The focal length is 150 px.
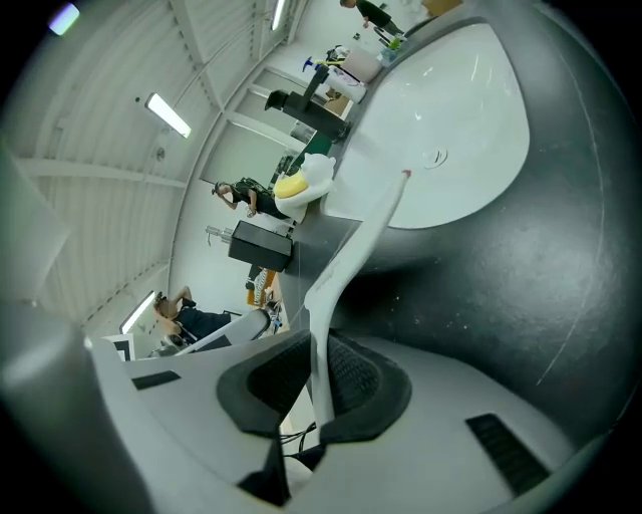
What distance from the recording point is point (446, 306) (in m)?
0.061

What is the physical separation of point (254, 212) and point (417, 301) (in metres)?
2.516

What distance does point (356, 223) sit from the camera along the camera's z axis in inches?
6.10

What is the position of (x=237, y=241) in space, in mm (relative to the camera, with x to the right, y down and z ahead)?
(-156, -25, 272)

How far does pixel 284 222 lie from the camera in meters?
3.200

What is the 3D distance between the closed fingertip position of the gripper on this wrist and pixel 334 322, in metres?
0.038

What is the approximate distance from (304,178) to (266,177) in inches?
145.38

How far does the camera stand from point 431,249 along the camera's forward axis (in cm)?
7.7

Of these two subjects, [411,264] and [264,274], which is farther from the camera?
[264,274]

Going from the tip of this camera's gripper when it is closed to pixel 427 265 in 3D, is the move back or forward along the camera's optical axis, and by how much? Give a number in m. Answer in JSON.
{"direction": "back", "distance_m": 0.030}

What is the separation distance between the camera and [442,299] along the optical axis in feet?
0.209

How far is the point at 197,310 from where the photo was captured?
4.042ft

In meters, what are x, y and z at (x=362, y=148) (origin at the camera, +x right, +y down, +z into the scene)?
(0.076, -0.181, 0.222)

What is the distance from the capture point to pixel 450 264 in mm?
65

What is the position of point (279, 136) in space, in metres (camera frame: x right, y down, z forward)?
(-0.912, -2.804, 2.998)

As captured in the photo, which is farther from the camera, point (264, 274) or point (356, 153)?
point (264, 274)

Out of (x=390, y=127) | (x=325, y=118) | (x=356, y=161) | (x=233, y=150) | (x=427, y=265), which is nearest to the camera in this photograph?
(x=427, y=265)

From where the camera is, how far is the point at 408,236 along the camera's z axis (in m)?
0.094

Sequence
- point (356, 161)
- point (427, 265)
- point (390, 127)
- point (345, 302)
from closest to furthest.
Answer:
point (427, 265) → point (345, 302) → point (390, 127) → point (356, 161)

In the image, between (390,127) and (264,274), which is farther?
(264,274)

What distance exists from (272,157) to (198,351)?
4.075 metres

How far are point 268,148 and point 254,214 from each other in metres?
2.108

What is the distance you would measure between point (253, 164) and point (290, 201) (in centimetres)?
375.1

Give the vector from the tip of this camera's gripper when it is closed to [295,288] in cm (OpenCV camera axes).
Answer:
(-3.1, 0.5, 14.3)

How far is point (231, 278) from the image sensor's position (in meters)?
3.510

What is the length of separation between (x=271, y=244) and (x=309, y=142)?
3.227 m

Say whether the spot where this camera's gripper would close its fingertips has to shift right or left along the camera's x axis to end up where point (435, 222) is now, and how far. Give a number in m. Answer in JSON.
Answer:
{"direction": "right", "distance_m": 0.079}
